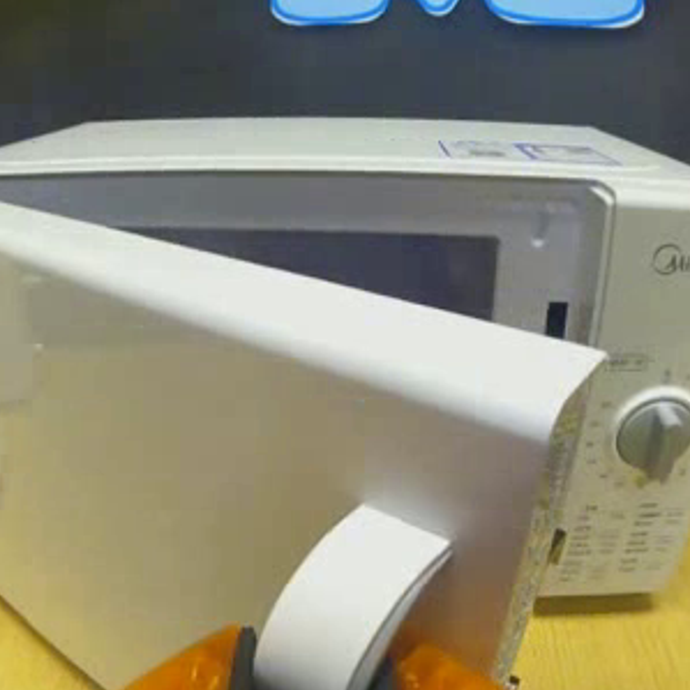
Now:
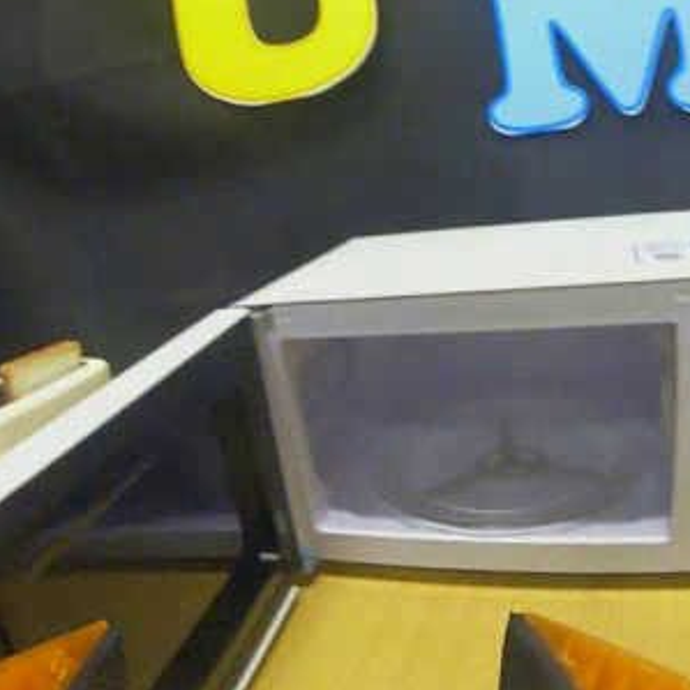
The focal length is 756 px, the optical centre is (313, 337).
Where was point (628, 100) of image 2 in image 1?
out of view
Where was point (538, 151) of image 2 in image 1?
[322, 45]
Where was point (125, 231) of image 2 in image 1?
out of view
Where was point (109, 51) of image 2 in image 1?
out of view
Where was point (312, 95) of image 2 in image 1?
out of view
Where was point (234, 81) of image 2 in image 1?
out of view
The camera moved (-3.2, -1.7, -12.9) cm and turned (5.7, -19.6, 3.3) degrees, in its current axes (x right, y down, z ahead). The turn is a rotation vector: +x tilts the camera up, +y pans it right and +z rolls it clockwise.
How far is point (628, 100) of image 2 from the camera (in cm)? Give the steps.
Same point in image 1: out of view, so can't triangulate
Depth: about 71.7 cm
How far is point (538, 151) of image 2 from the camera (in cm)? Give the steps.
Same point in image 1: (322, 45)
Lens distortion: too large to triangulate
Depth: about 78.3 cm
